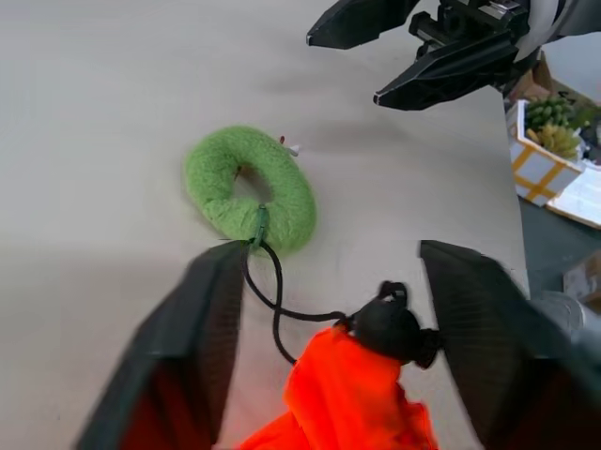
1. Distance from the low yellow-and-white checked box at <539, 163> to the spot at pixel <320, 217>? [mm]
About 1294mm, straight-line.
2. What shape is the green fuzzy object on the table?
It is shaped like a ring with a hole in the middle.
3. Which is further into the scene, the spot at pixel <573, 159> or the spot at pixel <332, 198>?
The spot at pixel <573, 159>.
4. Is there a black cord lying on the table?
Yes, a black cord is lying on the table.
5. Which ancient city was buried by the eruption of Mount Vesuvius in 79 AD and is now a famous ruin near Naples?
Pompeii
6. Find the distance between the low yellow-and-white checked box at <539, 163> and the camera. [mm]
Roughly 1208mm.
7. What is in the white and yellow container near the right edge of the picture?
Small green plants
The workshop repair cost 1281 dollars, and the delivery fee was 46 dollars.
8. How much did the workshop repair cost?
The workshop repair cost 1281 dollars.
